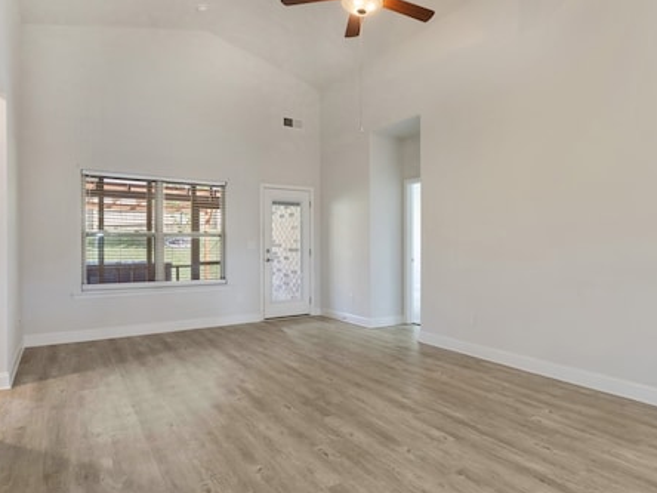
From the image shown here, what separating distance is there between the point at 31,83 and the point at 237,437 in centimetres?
497

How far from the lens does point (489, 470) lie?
2.60 metres

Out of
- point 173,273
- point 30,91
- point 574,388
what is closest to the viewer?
point 574,388

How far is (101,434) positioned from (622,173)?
171 inches

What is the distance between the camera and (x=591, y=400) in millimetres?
3681

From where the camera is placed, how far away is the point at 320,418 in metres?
3.37

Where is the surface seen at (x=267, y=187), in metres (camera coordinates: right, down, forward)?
(-0.95, -0.93, 7.18)

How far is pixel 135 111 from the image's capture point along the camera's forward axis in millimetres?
6109

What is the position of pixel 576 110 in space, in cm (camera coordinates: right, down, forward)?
(220, -121, 397)

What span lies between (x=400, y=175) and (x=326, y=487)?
200 inches

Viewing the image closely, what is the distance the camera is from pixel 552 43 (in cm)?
413

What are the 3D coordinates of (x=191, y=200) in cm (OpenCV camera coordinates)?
(-195, -67, 664)

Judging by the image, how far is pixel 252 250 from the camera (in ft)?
23.2

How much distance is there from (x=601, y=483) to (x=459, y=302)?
282 cm

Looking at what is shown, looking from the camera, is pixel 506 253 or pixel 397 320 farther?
pixel 397 320

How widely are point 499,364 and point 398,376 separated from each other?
44.8 inches

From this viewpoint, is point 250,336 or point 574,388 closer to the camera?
point 574,388

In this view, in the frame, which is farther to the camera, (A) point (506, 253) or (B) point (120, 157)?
(B) point (120, 157)

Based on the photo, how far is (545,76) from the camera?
13.8 feet

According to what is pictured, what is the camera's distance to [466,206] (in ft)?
16.7

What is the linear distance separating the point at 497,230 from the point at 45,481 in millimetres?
4163

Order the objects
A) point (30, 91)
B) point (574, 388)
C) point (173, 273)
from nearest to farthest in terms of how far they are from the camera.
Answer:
point (574, 388) < point (30, 91) < point (173, 273)

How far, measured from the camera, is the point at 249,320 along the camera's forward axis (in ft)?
23.1
